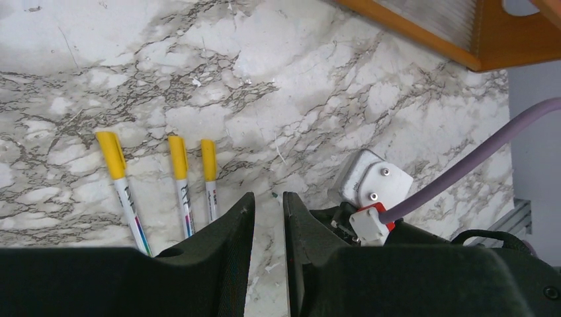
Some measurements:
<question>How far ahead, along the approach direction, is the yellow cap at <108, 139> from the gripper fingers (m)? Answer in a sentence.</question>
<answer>Only counting the approach direction, the yellow cap at <108, 139> is forward of the fingertip plane by 0.086 m.</answer>
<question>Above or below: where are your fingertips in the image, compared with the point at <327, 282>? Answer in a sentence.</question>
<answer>The fingertips appear above the point at <327, 282> in the image.</answer>
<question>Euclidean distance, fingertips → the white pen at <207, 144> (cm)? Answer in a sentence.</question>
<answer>Measured at the fingertips, my distance to the white pen at <207, 144> is 15.1 cm.</answer>
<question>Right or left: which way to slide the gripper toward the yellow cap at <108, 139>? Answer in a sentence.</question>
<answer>To bring the tool in line with the yellow cap at <108, 139>, nudge it left.</answer>
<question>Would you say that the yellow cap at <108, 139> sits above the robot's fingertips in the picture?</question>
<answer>Yes.</answer>
